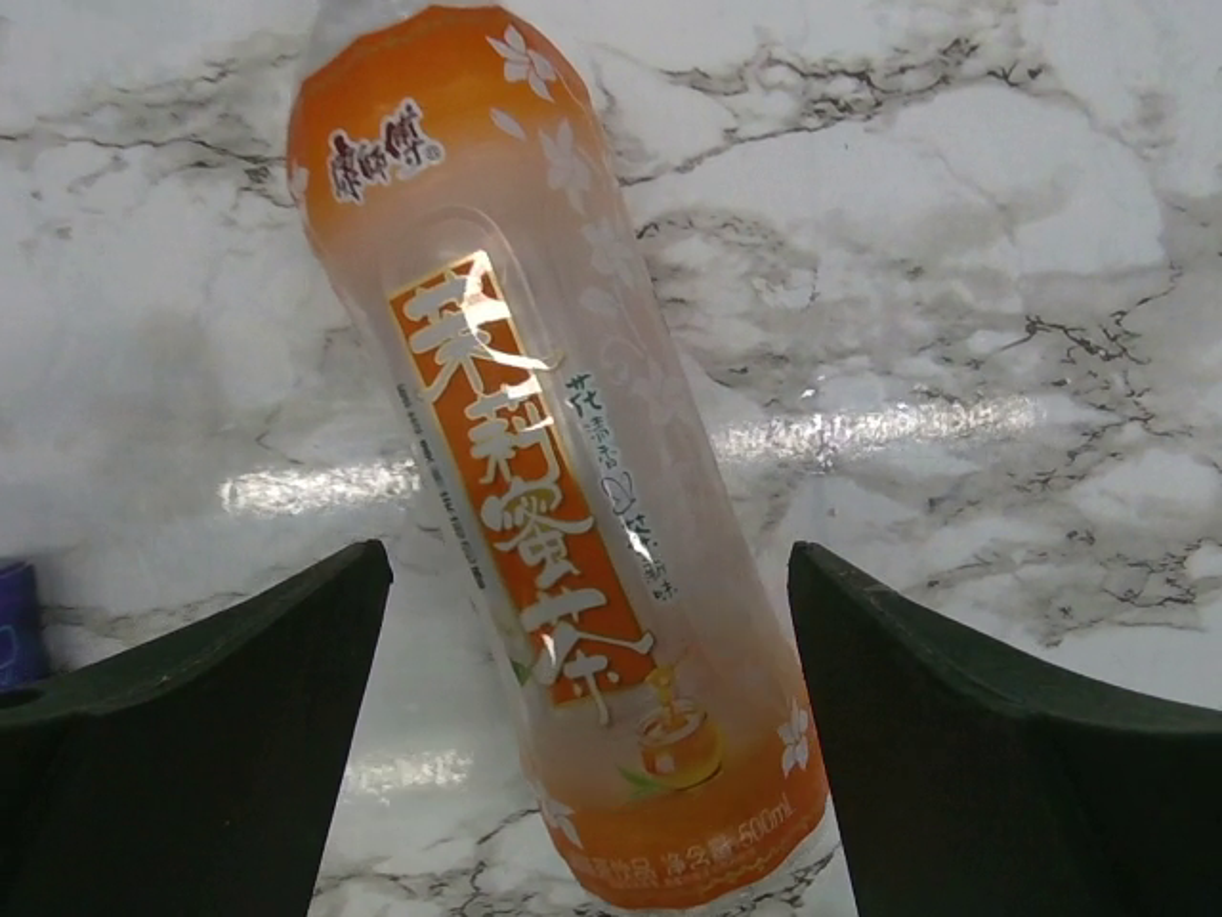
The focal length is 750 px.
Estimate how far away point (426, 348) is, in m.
0.134
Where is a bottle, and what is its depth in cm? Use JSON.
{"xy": [455, 191], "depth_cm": 12.8}
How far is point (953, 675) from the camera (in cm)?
8.3
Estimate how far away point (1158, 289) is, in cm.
20.2
